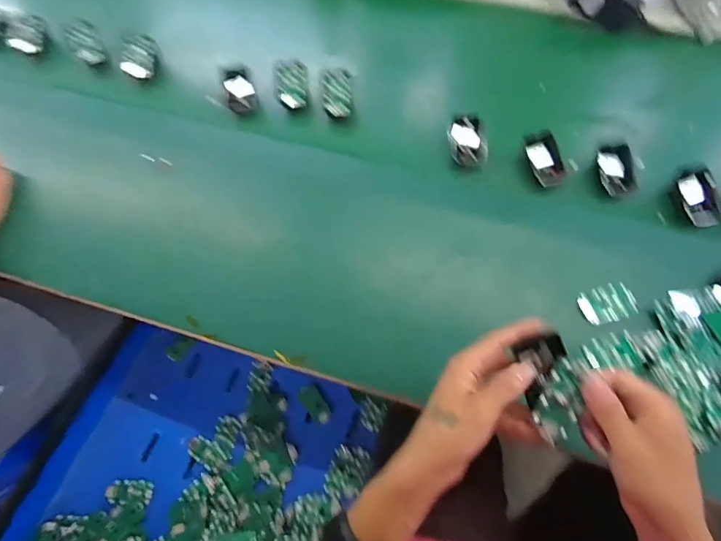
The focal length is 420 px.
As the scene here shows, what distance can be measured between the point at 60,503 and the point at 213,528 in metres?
0.238

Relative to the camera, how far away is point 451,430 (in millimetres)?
334

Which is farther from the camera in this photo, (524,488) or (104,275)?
(524,488)

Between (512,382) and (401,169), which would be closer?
(512,382)

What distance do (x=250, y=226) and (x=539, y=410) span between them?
19.90 inches

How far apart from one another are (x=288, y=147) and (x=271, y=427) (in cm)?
44.9

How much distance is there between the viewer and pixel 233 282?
2.215 ft

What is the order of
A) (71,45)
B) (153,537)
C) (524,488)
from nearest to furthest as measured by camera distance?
(153,537) → (71,45) → (524,488)

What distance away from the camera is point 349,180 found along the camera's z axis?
0.709 meters

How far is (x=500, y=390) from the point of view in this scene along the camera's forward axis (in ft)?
1.120

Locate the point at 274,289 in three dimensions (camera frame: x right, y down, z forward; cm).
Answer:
(-13.9, 3.0, 70.6)

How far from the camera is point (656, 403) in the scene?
31.9cm

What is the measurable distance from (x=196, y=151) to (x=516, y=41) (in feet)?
2.060

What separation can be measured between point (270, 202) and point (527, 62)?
57.9 centimetres

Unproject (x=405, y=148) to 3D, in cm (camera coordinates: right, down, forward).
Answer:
(7.5, -20.1, 68.4)

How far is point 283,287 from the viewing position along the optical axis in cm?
71.2

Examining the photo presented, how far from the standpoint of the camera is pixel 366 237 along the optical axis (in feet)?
2.386

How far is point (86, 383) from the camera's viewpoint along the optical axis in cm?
68.9

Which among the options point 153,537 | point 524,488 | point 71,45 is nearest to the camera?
point 153,537

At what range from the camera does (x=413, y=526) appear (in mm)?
344

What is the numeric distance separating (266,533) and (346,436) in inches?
6.51

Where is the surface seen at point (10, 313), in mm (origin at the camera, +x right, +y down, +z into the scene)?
(-477, 57, 622)
